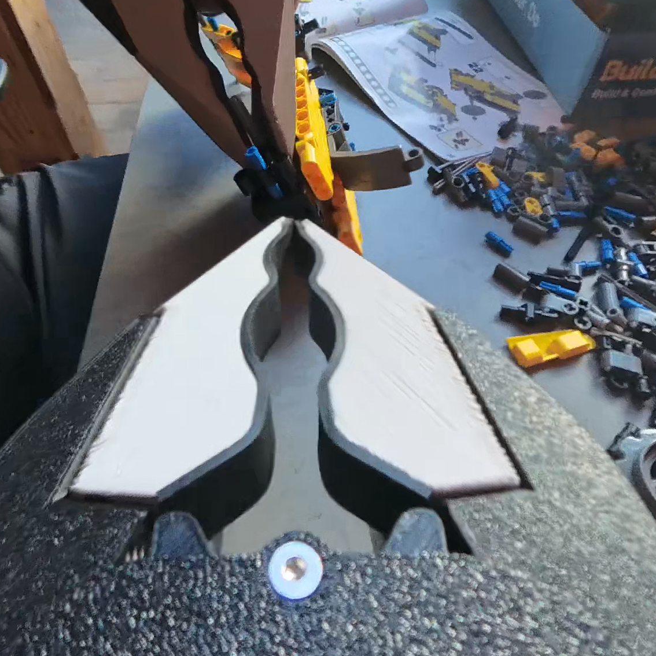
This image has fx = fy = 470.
Tell which is farther away: the assembly near (310, 137) or the surface at (416, 346).
Answer: the assembly near (310, 137)
Tell which is farther away: the open booklet near (436, 77) or the surface at (239, 223).
Answer: the open booklet near (436, 77)
Tell which is farther away: the surface at (635, 110) or the surface at (171, 241).
Answer: the surface at (635, 110)
Tell which is farther away: the surface at (452, 338) or the surface at (73, 324).
Answer: the surface at (73, 324)
Find the distance between the surface at (524, 111) and the camera.
Answer: 31.5 cm
In three-dimensional space, how far apart are the assembly near (310, 137) and the open booklet near (436, 77)?
Answer: 20.5 cm
